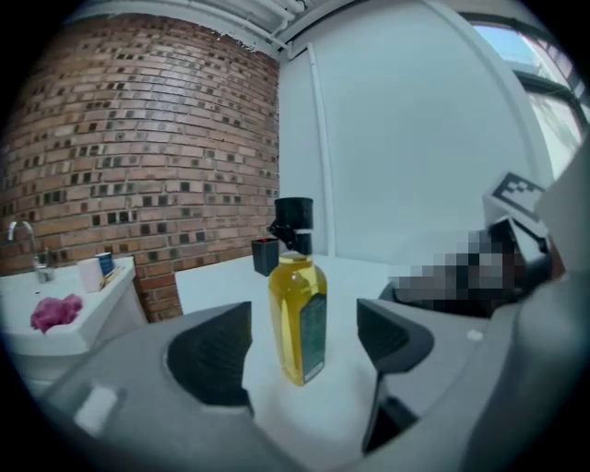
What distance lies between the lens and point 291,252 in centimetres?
10.5

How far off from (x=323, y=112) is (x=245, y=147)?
0.472m

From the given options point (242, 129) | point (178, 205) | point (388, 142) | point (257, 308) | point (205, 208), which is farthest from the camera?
point (242, 129)

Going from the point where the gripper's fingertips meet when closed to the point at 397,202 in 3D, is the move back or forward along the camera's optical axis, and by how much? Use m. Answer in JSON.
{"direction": "forward", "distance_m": 0.351}

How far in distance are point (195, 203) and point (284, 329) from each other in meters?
0.690

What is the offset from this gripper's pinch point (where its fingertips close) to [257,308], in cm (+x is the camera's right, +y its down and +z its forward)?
(-10.3, 11.1, 16.6)

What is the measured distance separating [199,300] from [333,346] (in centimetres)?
32.4

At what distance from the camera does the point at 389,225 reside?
49.2cm

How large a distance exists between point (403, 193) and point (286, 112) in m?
0.908

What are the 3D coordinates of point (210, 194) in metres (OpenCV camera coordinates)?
(-0.441, -0.194, 0.594)

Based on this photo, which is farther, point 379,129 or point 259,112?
point 259,112

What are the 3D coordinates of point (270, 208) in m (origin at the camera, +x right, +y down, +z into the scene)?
(-0.192, -0.158, 0.855)

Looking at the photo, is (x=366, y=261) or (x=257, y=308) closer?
(x=257, y=308)

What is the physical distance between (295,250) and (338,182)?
59.6 cm

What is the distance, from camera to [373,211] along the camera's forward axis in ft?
1.729

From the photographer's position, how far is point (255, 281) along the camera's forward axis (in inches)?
15.86

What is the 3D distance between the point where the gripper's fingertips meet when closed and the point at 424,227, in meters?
0.534

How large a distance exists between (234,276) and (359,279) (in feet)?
1.333

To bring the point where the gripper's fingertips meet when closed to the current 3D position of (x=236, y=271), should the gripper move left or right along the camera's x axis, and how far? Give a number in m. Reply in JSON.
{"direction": "left", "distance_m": 0.249}

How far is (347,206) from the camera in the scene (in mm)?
602

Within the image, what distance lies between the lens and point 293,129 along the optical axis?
75.0cm

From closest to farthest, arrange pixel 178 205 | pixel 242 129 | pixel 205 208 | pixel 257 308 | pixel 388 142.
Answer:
pixel 257 308 → pixel 388 142 → pixel 178 205 → pixel 205 208 → pixel 242 129

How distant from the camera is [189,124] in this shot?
0.458m

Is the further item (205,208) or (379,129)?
(205,208)

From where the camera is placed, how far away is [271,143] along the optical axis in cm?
81.6

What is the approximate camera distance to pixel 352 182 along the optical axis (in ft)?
1.870

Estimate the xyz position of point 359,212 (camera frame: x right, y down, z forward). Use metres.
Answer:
(0.250, -0.092, 0.570)
